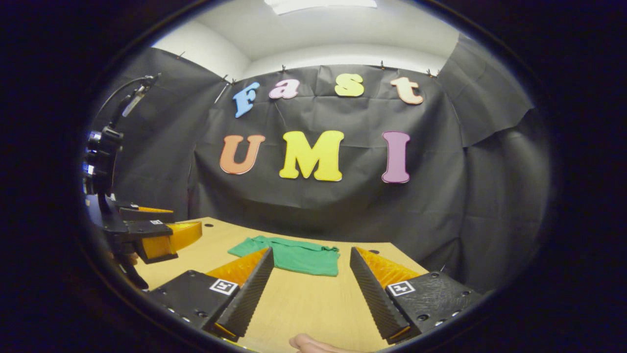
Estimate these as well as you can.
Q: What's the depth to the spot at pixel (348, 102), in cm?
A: 84.8 cm
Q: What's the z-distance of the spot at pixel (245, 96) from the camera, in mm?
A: 1003 mm
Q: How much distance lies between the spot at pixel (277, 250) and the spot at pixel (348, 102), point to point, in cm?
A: 99.0 cm
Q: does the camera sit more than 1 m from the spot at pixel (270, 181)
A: no
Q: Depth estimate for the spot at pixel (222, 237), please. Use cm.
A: 60.7 cm
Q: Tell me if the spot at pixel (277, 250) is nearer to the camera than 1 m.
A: yes
